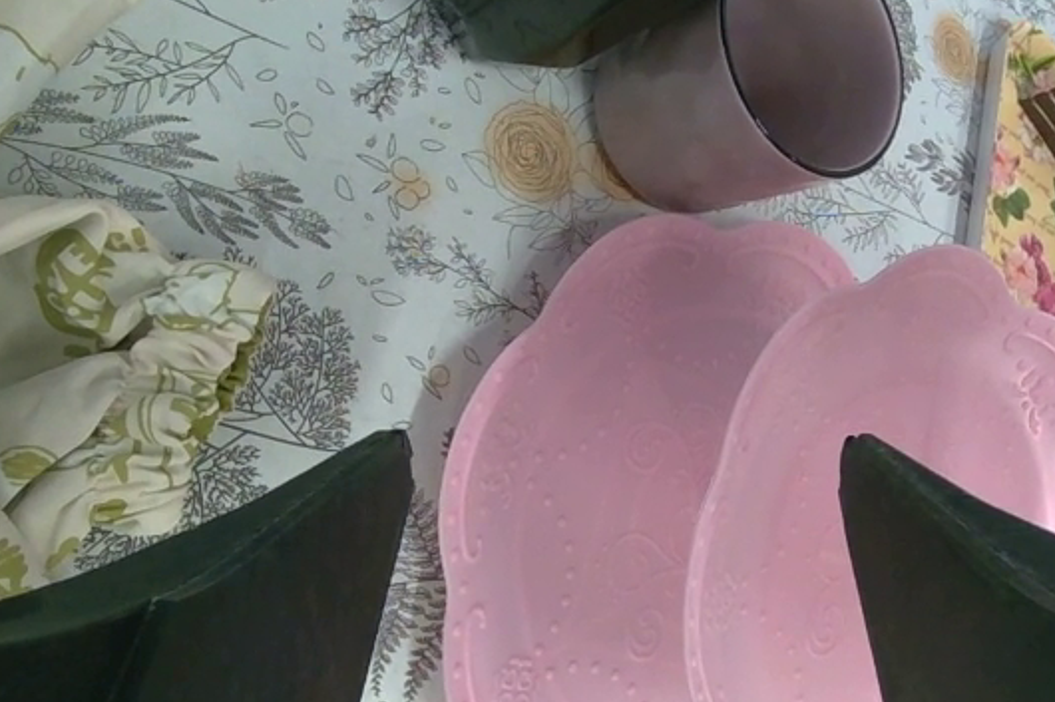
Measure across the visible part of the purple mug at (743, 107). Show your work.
Actual span ≈ 11.7 cm
Edges: (633, 190), (884, 2)
Apparent span = sqrt((884 - 633)^2 + (190 - 2)^2) = 314 px
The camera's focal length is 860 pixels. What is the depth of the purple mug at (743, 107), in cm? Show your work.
Depth = focal length * actual span / apparent span = 860 * 11.7 / 314 = 32.0 cm
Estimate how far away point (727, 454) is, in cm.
21.8
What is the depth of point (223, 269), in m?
0.231
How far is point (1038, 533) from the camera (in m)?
0.098
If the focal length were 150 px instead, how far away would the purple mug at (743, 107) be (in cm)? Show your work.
Depth = focal length * actual span / apparent span = 150 * 11.7 / 314 = 5.6 cm
